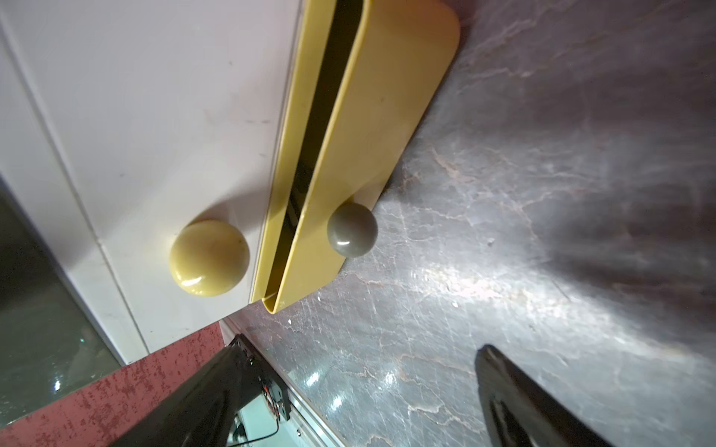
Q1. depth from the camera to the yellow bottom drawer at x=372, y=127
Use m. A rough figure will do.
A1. Roughly 0.11 m

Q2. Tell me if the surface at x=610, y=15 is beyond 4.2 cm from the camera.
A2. Yes

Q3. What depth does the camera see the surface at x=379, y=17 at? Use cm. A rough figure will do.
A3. Roughly 8 cm

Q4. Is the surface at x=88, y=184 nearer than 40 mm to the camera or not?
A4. No

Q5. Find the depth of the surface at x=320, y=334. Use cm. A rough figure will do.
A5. Roughly 28 cm

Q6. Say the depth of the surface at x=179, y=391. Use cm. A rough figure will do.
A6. Roughly 7 cm

